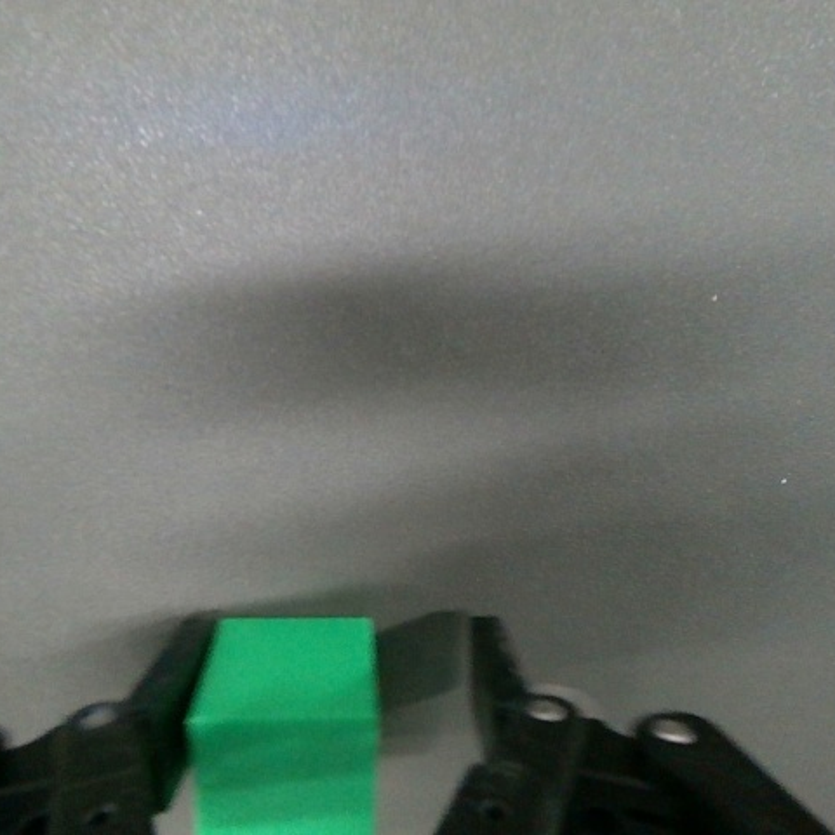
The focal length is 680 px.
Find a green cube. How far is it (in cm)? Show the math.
Pixel: (282, 717)
Edge pixels: (187, 726), (378, 726)
Size in pixels = 378 - 187 = 191 px
True size: about 3.4 cm
Depth = focal length * true size / size in pixels = 680 * 3.4 / 191 = 12.1 cm
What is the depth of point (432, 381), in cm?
13.8
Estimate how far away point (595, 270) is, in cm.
13.4
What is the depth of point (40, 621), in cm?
14.6
